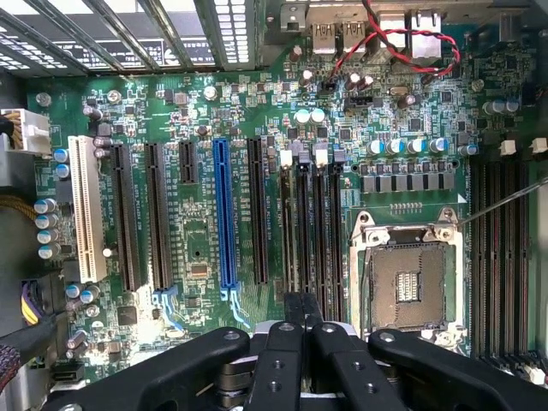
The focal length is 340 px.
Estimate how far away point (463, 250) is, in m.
0.224
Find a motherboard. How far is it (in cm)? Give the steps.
Pixel: (211, 194)
Endpoints: (47, 220), (470, 190)
Size in the image = √((470 - 47)² + (220 - 190)²) = 424 px
Physical size ≈ 26.9 cm
Distance = focal length × physical size / size in the image = 340 × 26.9 / 424 = 21.6 cm
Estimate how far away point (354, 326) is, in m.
0.221
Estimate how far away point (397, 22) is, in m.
0.184
